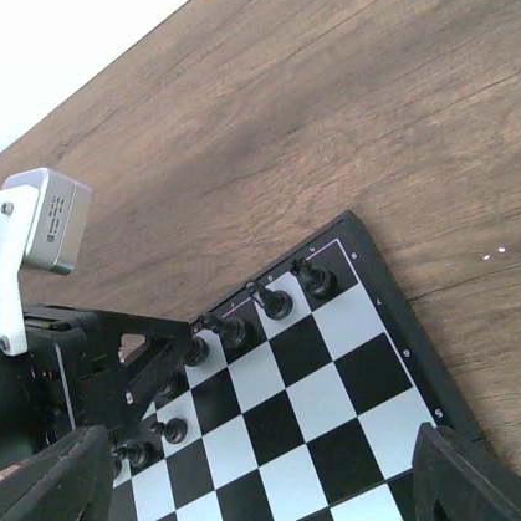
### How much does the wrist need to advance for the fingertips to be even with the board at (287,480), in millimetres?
Around 112 mm to go.

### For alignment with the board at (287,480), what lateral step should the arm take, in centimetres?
For the board at (287,480): 1.5 cm right.

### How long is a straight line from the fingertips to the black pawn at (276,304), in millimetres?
About 184 mm straight-line.

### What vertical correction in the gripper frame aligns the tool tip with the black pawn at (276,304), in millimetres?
Shift 57 mm down.

